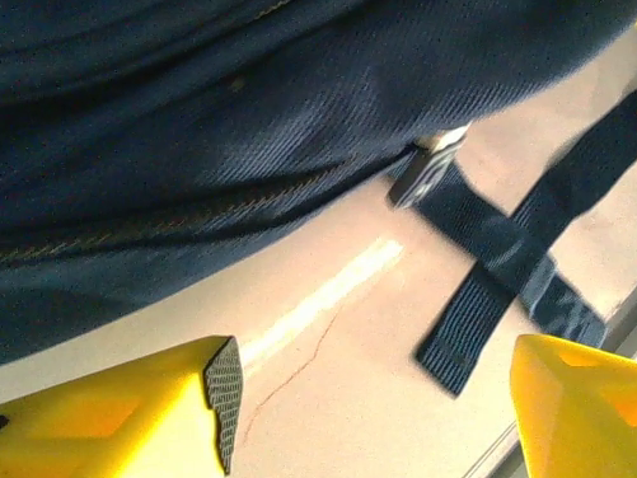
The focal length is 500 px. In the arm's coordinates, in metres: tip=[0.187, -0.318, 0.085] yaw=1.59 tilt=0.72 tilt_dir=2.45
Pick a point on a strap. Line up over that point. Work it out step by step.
Strap: at (506, 266)
Spot straight below the gripper: (269, 299)
Gap right in the picture: about 0.096 m
Gap up in the picture: about 0.003 m
Picture right, in the arm's axes = (cos(yaw), sin(yaw)) = (cos(1.59), sin(1.59)) = (-0.019, 1.000)
Picture up, in the arm's axes = (-sin(yaw), cos(yaw)) = (-1.000, -0.019)
Move = gap right * picture right + gap up * picture up = 0.096 * (-0.019, 1.000) + 0.003 * (-1.000, -0.019) = (-0.005, 0.096) m
New position = tip + move = (0.187, -0.318) + (-0.005, 0.096) = (0.182, -0.222) m
Distance to move = sqrt((-0.005)^2 + 0.096^2) = 0.096 m
Already lined up (within 0.02 m)? 0.096 >= 0.02, so no
